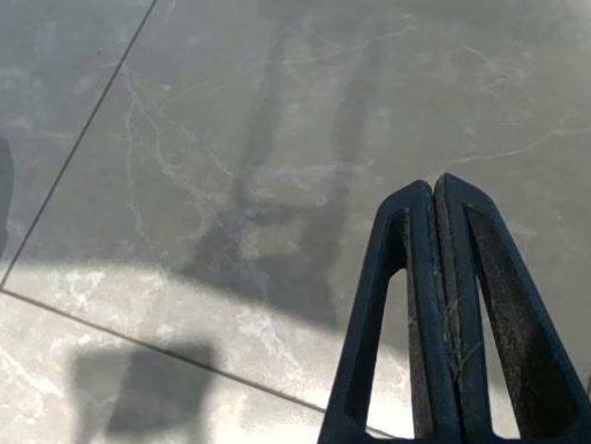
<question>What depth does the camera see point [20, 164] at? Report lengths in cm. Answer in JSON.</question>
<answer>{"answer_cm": 83.9}</answer>
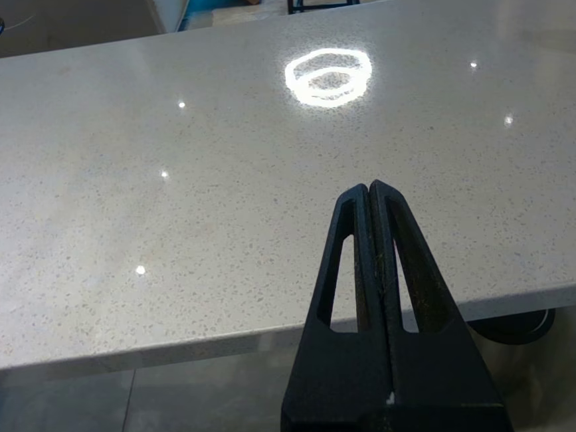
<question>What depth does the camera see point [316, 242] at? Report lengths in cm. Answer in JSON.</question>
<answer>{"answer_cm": 40.0}</answer>
